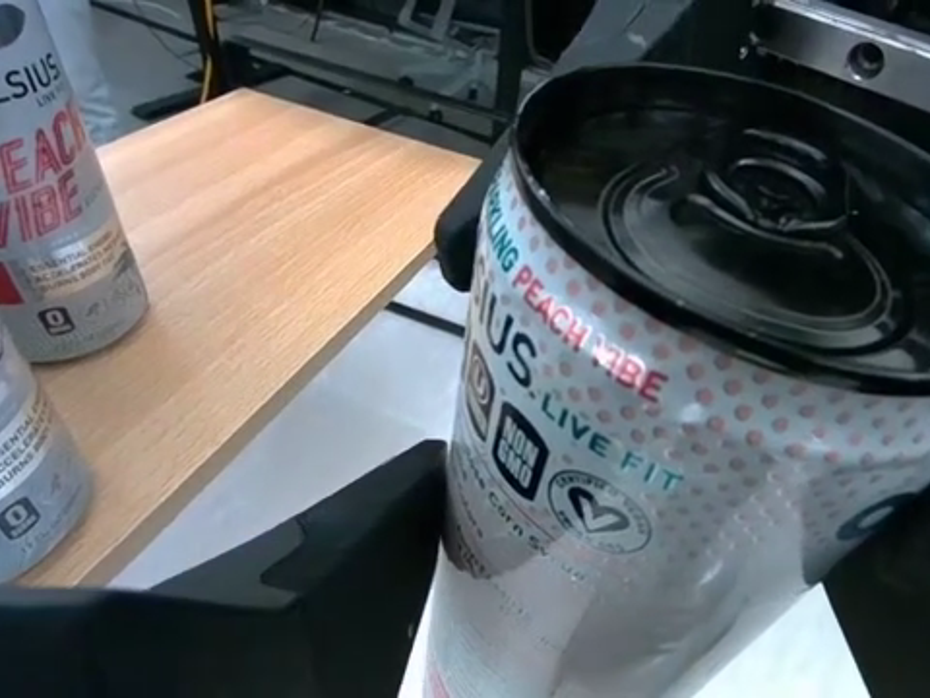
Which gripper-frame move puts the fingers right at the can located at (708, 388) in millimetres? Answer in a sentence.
In the end effector's own frame, reaching the can located at (708, 388) takes a move of 4 mm to the right, 33 mm up and 45 mm back.
